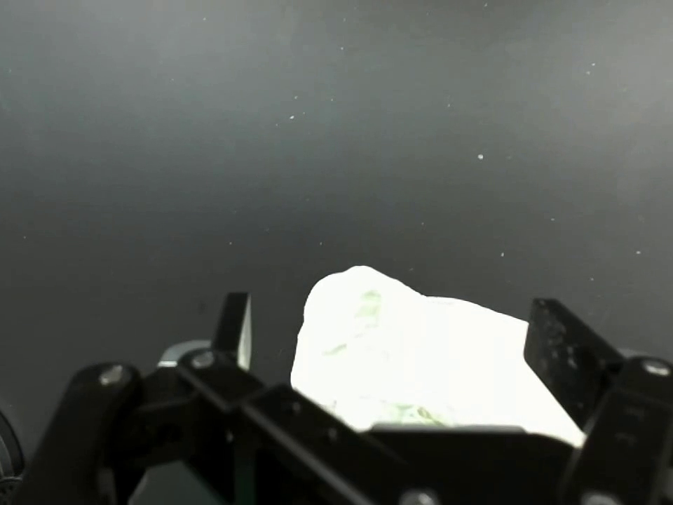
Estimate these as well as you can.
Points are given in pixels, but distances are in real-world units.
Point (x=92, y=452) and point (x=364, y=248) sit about 10.3 in from each other.
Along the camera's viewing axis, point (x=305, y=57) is 13.1 in out.
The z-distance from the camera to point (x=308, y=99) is 13.2 in.
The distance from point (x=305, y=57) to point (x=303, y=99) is 1.0 in.
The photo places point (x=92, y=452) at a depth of 3.2 in.
